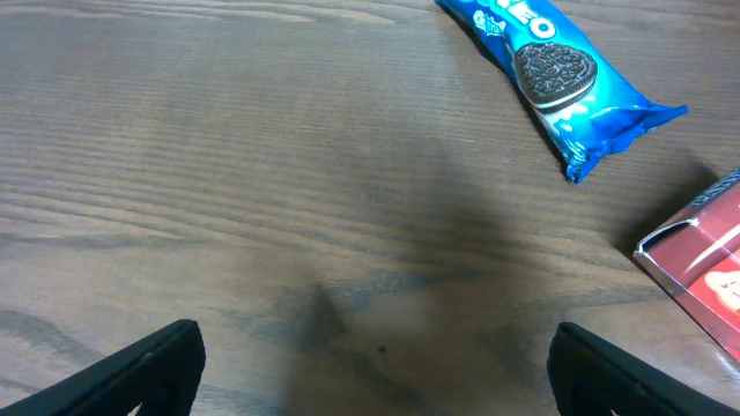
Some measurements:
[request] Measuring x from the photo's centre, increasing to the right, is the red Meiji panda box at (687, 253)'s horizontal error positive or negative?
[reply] positive
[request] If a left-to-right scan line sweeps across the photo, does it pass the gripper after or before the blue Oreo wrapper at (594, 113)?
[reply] before
